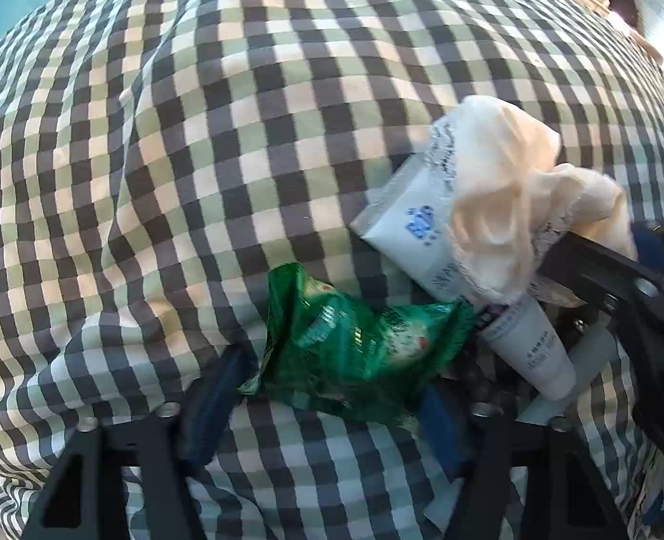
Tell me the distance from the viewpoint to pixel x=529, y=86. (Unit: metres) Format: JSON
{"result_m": 0.091}
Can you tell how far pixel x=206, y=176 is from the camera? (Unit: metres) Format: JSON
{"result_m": 0.099}
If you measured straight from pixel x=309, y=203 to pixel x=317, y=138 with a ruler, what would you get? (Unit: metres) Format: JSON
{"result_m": 0.024}
